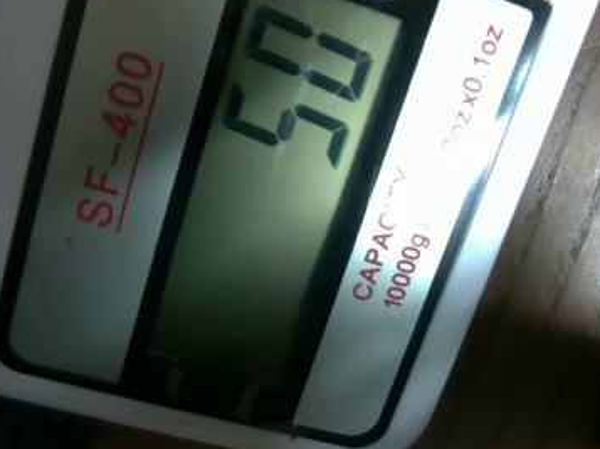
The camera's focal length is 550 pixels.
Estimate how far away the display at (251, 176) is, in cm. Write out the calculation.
Physical size ≈ 1.9 cm
Opposite edges: (200, 161), (339, 202)
Size in pixels = √((339 - 200)² + (202 - 161)²) = 145 px
Distance from the camera = focal length · physical size / size in pixels = 550 · 1.9 / 145 = 7.2 cm
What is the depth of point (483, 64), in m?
0.07
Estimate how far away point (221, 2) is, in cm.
6.8
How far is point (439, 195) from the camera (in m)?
0.08
